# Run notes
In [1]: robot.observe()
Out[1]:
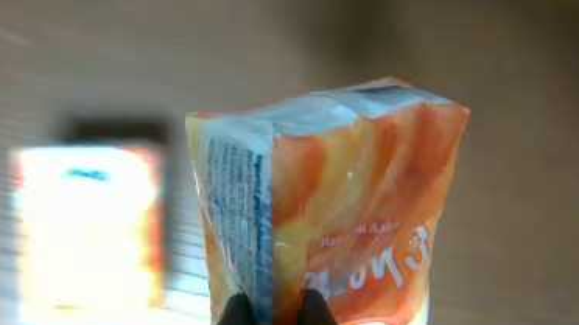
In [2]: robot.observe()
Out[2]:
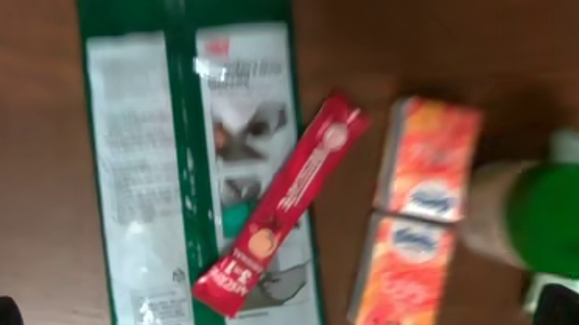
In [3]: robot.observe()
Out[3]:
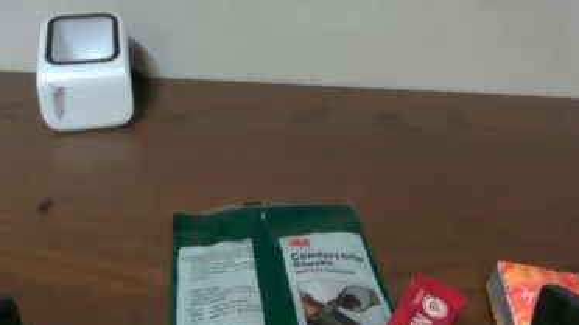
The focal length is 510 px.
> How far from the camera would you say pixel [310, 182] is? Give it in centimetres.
43.8 cm
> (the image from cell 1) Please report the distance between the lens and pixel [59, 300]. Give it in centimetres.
22.3 cm
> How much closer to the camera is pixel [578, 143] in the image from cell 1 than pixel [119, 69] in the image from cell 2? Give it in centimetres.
7.5 cm
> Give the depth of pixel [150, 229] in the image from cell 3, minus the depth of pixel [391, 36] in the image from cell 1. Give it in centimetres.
14.9 cm
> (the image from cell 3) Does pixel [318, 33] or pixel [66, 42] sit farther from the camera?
Pixel [318, 33]
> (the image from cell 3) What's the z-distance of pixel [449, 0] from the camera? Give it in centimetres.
55.4 cm
